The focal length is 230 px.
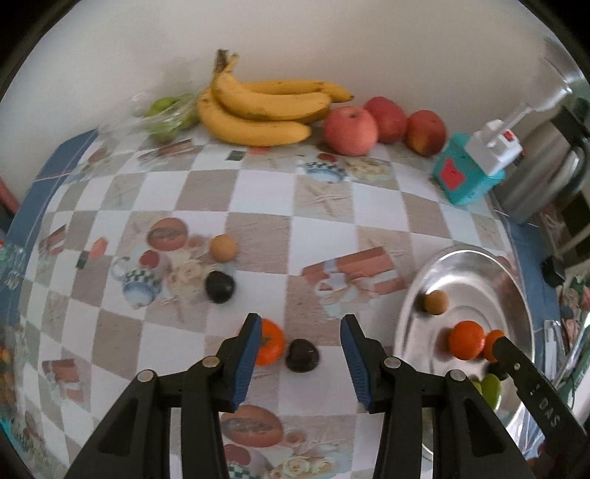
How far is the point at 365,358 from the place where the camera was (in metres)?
0.082

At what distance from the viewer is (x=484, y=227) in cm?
26.3

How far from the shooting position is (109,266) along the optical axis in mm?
190

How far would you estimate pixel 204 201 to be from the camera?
0.757 ft

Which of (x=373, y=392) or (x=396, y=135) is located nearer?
(x=373, y=392)

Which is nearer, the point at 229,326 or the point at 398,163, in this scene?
the point at 229,326

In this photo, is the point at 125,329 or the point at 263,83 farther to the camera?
the point at 263,83

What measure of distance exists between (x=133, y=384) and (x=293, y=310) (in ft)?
0.485

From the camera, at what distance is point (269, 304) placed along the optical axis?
19.4 cm

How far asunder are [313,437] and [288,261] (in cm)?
16.2

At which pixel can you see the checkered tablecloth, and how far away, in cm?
(266, 192), 24.1 cm

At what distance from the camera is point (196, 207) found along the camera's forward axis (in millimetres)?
227

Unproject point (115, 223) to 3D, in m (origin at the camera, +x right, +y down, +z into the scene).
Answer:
(-0.228, -0.045, 0.212)

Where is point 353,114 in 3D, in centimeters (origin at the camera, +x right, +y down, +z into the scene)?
(7.1, -18.9, 24.3)

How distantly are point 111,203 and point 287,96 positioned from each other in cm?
27.4

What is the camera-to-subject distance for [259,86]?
246mm

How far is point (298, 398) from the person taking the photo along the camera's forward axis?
162 mm

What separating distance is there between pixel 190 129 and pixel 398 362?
1.307 feet
